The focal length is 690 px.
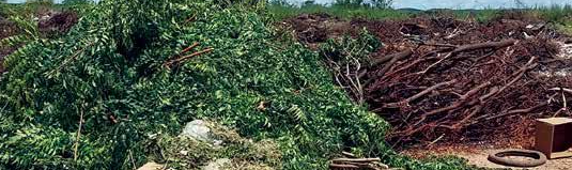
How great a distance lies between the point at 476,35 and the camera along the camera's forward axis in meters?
15.0

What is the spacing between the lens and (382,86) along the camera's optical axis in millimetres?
7252

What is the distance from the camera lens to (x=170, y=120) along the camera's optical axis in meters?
4.39

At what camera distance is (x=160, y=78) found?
191 inches

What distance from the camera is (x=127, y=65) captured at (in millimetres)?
5129

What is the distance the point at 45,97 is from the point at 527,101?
5.03 m

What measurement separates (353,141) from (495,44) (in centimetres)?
354

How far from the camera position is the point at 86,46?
16.1 feet

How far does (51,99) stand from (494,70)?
5140 millimetres

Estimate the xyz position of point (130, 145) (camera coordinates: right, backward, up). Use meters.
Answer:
(-0.95, -4.24, -0.37)

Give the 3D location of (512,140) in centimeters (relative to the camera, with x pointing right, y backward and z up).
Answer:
(224, -690, -55)

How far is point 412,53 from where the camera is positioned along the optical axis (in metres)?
8.01

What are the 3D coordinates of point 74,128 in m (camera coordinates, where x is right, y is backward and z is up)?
(-1.40, -4.56, -0.29)

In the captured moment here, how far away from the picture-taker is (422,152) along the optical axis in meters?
6.48

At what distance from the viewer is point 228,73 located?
5099mm

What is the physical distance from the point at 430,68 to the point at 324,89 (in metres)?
2.37

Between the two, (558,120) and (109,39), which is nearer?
(109,39)

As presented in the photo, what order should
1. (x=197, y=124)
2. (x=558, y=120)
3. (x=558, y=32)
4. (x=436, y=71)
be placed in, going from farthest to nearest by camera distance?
1. (x=558, y=32)
2. (x=436, y=71)
3. (x=558, y=120)
4. (x=197, y=124)

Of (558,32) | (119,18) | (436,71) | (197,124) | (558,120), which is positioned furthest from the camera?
(558,32)

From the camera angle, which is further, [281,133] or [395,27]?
[395,27]

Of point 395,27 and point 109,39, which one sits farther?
point 395,27

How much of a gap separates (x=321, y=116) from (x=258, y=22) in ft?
5.76

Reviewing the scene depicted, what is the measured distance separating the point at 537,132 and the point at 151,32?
3.60 metres
